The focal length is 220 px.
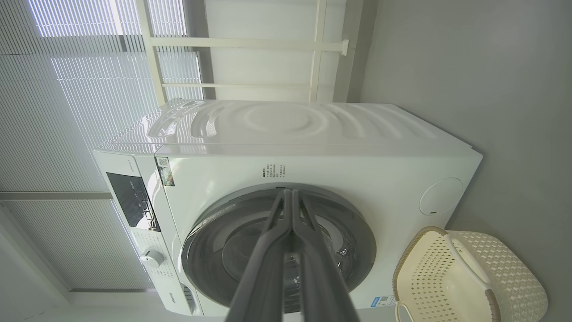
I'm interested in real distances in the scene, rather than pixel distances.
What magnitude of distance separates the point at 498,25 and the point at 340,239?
0.593 meters

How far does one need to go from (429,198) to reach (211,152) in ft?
1.659

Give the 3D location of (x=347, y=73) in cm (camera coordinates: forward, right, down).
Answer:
(114.0, 33.2, -55.3)

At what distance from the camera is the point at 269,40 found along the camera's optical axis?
1176 millimetres

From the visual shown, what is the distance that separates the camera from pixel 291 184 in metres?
0.455

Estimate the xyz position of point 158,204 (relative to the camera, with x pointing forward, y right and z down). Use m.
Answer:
(0.477, -0.275, 0.055)

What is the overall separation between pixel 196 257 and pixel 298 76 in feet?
3.738

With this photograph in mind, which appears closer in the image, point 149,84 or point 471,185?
point 471,185

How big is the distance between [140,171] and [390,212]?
56.2cm

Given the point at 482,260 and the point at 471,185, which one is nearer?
the point at 482,260

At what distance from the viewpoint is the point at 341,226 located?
499mm

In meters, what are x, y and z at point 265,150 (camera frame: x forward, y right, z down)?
(0.456, -0.041, -0.058)

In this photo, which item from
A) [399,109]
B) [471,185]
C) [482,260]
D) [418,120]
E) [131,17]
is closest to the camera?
[482,260]

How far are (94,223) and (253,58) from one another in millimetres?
1903

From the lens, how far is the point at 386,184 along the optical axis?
1.590 ft

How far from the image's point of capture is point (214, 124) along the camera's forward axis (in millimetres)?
567

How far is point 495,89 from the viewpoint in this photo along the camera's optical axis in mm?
462

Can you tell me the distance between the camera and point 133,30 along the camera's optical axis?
1227mm

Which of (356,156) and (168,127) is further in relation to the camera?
(168,127)

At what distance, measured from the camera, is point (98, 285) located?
2.196 meters

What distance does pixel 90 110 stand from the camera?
1.418 meters

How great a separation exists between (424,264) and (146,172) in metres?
0.704

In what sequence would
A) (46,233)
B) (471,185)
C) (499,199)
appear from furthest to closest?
(46,233) → (471,185) → (499,199)
